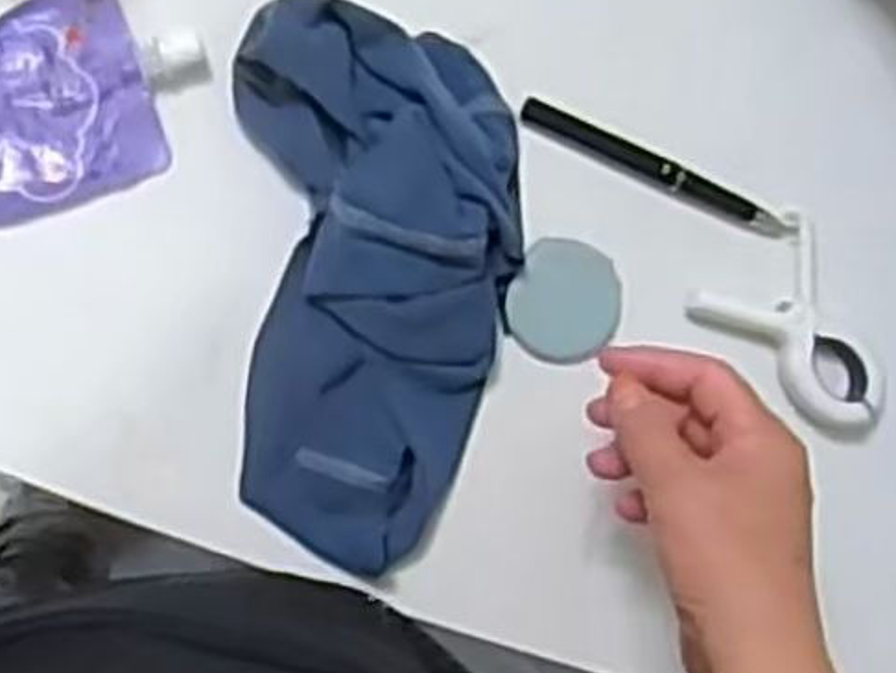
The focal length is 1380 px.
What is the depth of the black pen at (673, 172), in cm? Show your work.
Edges: (519, 108), (793, 233)
Real size parallel to the image plane ≈ 13.4 cm
Apparent size = √((793 − 519)² + (233 − 108)²) = 301 px
Depth = focal length × real size / apparent size = 1380 × 13.4 / 301 = 61.4 cm
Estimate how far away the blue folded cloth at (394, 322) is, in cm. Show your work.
Edges: (369, 9), (380, 583)
Real size parallel to the image plane ≈ 24.1 cm
Apparent size = √((380 − 369)² + (583 − 9)²) = 574 px
Depth = focal length × real size / apparent size = 1380 × 24.1 / 574 = 57.9 cm
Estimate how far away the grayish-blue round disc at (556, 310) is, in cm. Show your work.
Edges: (563, 238), (563, 367)
Real size parallel to the image plane ≈ 5.6 cm
Apparent size = 367 − 238 = 129 px
Depth = focal length × real size / apparent size = 1380 × 5.6 / 129 = 59.9 cm
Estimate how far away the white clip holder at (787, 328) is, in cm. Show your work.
Edges: (701, 294), (866, 436)
Real size parallel to the image plane ≈ 9.7 cm
Apparent size = √((866 − 701)² + (436 − 294)²) = 218 px
Depth = focal length × real size / apparent size = 1380 × 9.7 / 218 = 61.4 cm
